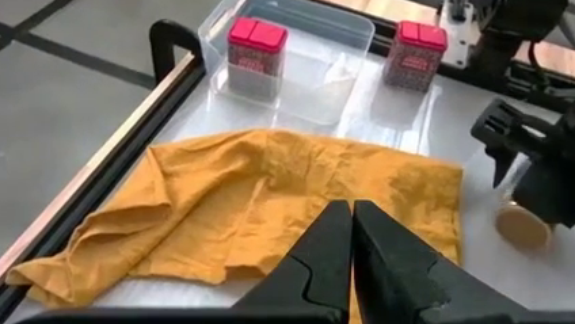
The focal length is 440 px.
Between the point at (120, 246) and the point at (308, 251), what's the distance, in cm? 37 centimeters.
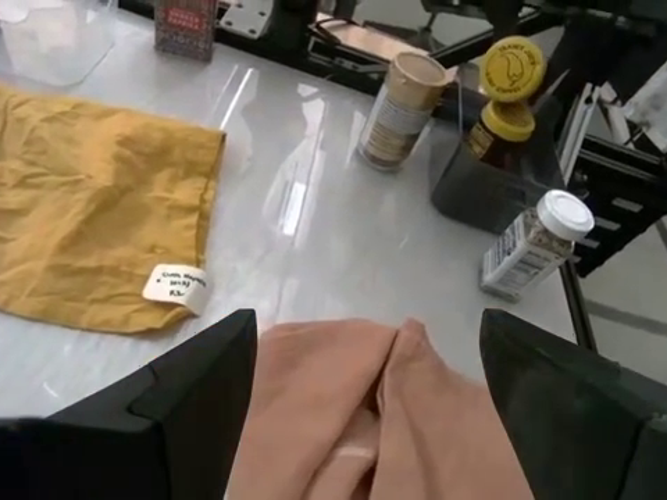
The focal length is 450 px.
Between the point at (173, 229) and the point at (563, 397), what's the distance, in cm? 34 centimeters.
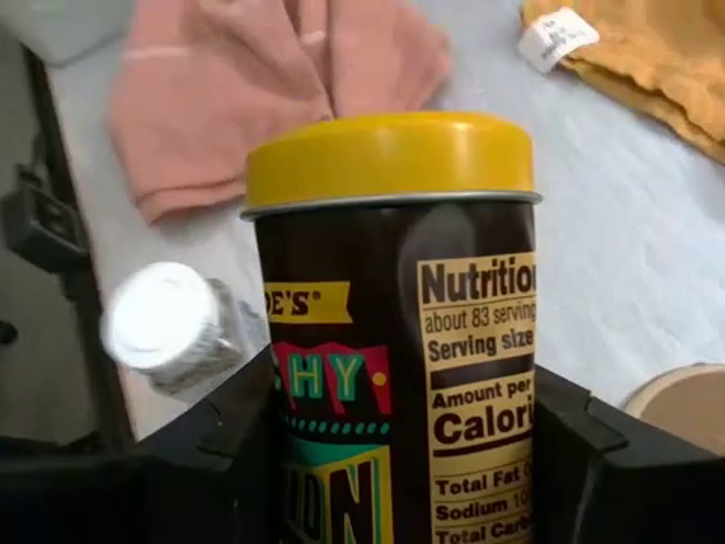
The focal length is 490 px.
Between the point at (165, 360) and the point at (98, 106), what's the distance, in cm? 35 centimeters.
